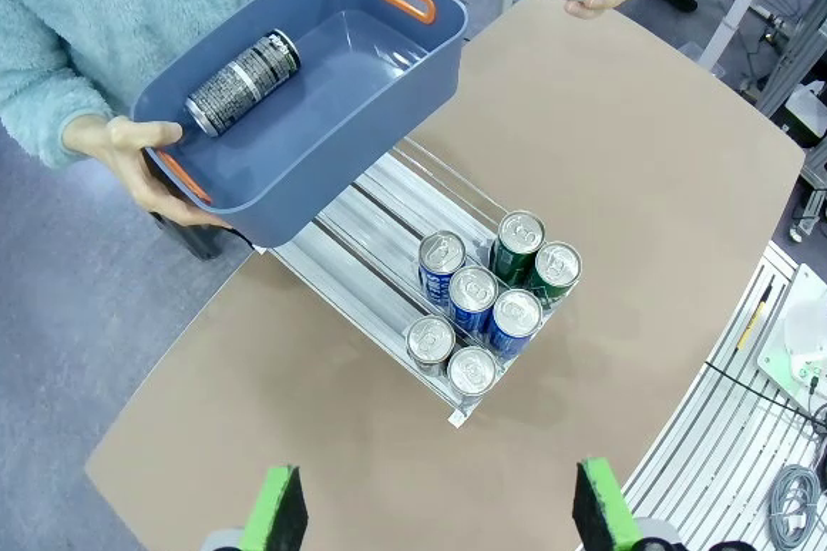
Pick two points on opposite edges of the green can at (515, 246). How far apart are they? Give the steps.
Real size ~ 4.3 cm
Edge pixels: (497, 238), (533, 255)
Size in the image = sqrt((533 - 497)**2 + (255 - 238)**2) = 40 px
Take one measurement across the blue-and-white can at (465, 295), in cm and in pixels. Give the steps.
Real size ~ 4.7 cm
Edge pixels: (450, 289), (491, 307)
Size in the image = sqrt((491 - 450)**2 + (307 - 289)**2) = 45 px
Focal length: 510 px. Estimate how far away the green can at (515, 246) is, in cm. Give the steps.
Depth = focal length * real size / size in the image = 510 * 4.3 / 40 = 54.8 cm
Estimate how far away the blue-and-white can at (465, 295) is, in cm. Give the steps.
Depth = focal length * real size / size in the image = 510 * 4.7 / 45 = 53.3 cm
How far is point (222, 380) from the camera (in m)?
0.651
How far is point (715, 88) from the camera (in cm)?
77.5
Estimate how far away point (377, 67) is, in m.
0.479
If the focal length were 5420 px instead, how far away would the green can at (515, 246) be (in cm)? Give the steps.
Depth = focal length * real size / size in the image = 5420 * 4.3 / 40 = 582.6 cm
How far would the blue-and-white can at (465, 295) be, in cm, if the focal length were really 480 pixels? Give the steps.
Depth = focal length * real size / size in the image = 480 * 4.7 / 45 = 50.1 cm
